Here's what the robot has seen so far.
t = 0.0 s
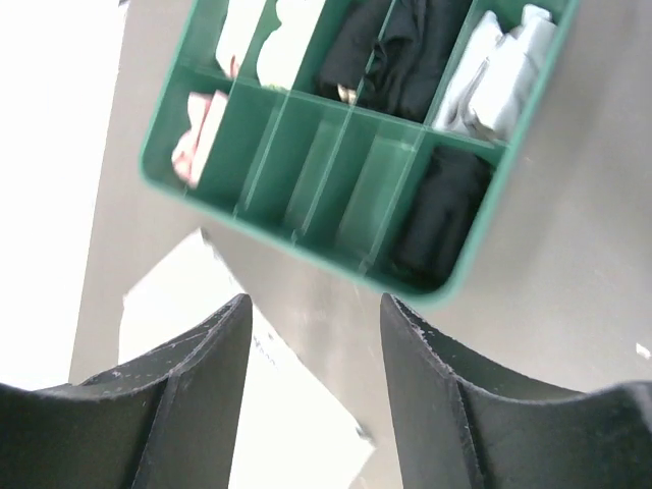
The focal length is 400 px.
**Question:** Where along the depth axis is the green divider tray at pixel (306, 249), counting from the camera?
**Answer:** 11.8 inches

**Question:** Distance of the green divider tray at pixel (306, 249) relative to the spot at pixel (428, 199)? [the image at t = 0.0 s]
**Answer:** 3.9 inches

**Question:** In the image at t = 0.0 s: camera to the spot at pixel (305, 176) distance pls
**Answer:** 15.4 inches

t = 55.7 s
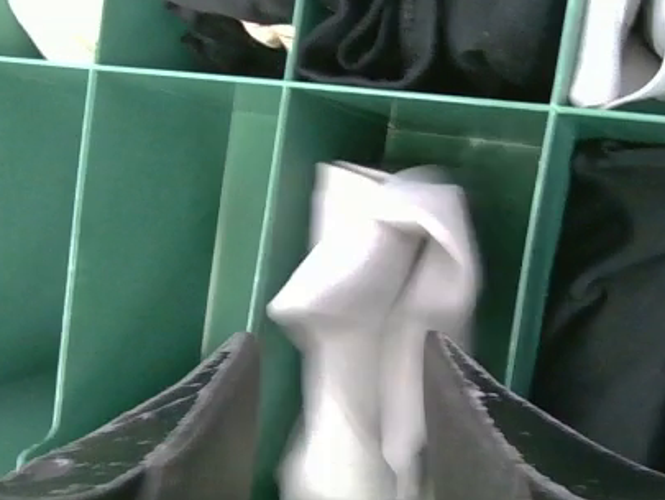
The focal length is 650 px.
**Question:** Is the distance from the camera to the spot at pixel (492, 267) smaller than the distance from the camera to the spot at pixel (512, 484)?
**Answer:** No

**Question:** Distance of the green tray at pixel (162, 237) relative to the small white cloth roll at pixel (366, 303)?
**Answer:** 3.3 inches

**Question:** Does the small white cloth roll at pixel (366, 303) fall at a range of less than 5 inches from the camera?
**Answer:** No

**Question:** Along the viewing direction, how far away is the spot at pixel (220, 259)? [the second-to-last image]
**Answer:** 16.8 inches

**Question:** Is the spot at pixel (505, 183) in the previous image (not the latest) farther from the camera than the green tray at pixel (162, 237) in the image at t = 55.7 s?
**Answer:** Yes

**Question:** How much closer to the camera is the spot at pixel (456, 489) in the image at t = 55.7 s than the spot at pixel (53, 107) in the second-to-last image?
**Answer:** 16.2 inches

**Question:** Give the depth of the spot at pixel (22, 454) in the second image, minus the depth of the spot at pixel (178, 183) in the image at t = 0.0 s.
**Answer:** -8.2 inches

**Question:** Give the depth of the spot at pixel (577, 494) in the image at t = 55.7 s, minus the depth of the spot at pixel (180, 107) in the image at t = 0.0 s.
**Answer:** -12.9 inches

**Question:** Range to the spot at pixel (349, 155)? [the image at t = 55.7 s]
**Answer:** 6.9 inches

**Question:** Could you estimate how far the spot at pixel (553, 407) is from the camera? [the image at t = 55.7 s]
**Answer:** 5.8 inches

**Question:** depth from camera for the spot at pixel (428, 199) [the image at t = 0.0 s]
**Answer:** 11.8 inches

